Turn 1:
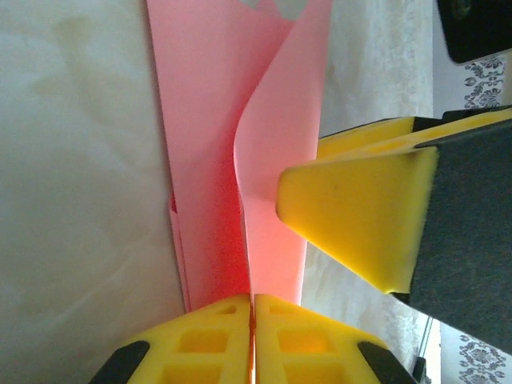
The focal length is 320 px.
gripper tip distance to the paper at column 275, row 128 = 61 millimetres.
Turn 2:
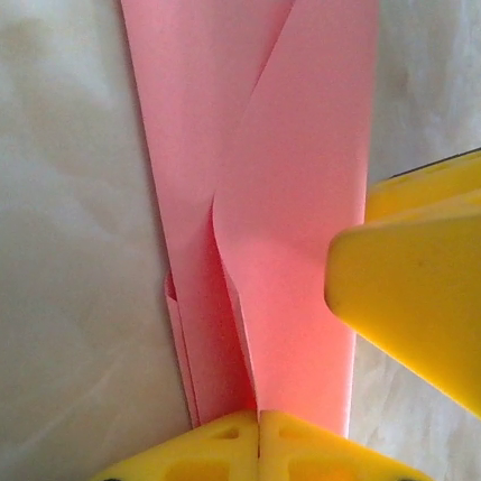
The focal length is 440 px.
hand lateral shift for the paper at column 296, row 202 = Right by 8 millimetres.
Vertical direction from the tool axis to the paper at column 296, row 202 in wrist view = Up.
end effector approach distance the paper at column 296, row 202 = 27 millimetres.
